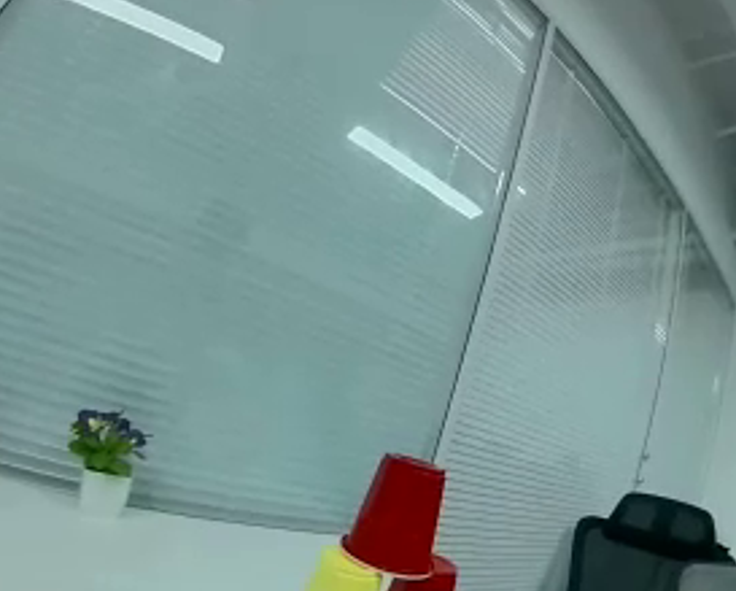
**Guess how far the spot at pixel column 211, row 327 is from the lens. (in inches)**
Around 26.1 inches.

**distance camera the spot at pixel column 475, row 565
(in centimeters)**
About 88.2 centimeters from the camera.

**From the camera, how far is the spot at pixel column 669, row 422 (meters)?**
1.484 meters.

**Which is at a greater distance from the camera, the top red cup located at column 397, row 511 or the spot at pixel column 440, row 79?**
The more distant is the spot at pixel column 440, row 79.

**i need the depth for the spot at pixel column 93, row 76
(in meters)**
Somewhere near 0.596 meters.

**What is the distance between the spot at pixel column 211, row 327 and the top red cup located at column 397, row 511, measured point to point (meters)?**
They're about 0.505 meters apart.

